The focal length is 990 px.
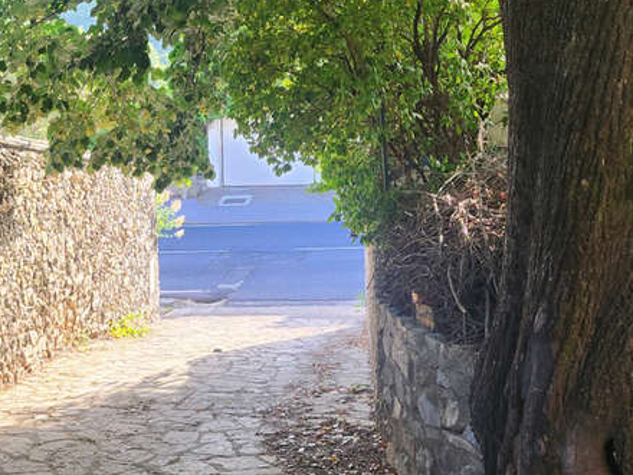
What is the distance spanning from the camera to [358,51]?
23.1 ft

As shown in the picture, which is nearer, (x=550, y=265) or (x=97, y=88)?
(x=550, y=265)

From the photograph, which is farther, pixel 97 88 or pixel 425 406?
pixel 97 88

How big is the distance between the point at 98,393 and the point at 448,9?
5.29m

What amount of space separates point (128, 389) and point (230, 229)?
75.9 ft

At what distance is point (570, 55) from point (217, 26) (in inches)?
173

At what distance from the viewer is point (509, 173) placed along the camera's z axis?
4.67 m

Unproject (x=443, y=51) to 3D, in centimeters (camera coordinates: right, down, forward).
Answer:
(89, -134, 742)

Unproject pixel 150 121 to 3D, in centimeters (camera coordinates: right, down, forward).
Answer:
(-172, -119, 1009)

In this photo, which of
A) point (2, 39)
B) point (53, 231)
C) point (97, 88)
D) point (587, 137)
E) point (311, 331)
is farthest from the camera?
point (311, 331)

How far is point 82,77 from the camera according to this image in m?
8.82

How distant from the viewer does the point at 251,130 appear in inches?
326

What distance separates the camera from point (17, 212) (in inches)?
425

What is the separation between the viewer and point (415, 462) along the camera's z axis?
6.07 metres

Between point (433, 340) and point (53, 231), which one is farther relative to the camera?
point (53, 231)

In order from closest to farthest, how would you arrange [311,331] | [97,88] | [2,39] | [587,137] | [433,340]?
[587,137] → [433,340] → [2,39] → [97,88] → [311,331]

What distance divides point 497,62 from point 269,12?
5.45 ft

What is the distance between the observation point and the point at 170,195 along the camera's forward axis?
113 feet

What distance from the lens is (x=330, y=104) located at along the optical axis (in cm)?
749

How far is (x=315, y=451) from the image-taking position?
7.39 m

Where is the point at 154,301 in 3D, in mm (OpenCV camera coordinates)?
(-2953, 1169, 17775)

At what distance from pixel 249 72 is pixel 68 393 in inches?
171

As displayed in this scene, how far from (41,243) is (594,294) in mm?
8751
